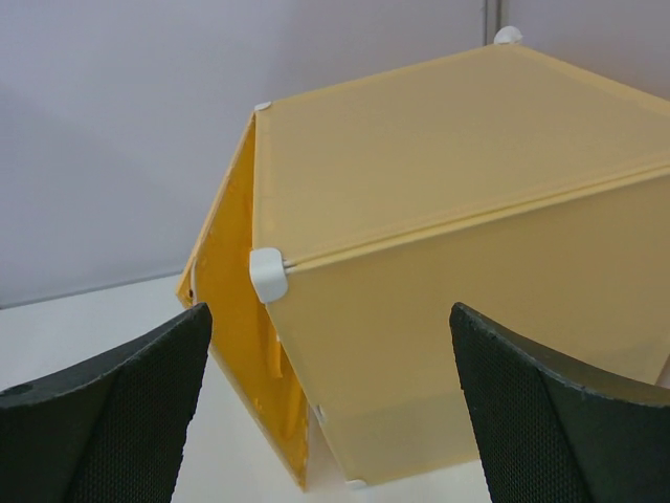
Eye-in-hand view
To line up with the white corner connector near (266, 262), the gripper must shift left.
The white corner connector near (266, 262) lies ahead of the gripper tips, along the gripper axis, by 8.8 centimetres.
